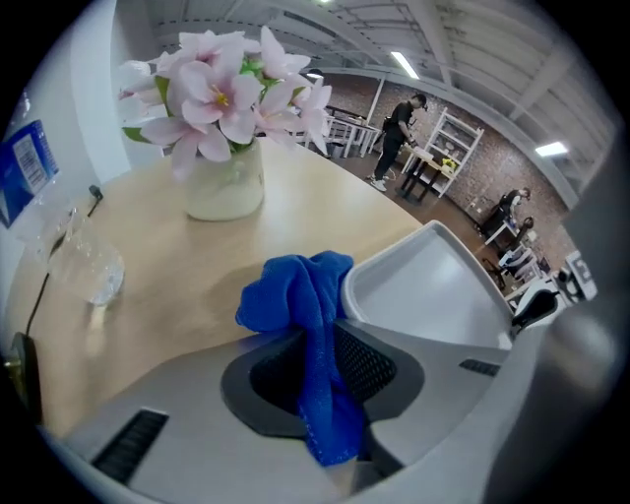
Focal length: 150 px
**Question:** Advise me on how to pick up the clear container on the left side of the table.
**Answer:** Grip gently and lift slowly

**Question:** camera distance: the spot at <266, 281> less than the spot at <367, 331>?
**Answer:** no

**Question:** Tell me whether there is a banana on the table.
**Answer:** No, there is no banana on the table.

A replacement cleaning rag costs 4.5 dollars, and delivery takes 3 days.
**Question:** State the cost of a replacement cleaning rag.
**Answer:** A replacement cleaning rag costs 4.5 dollars.

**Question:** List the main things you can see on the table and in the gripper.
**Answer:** Flowers in a vase, clear cup, blue cloth, grey tray

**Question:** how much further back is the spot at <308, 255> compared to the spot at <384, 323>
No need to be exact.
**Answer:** approx. 46 millimetres

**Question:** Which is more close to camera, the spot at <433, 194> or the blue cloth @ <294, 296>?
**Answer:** the blue cloth @ <294, 296>

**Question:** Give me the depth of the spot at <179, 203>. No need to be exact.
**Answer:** approx. 167 millimetres

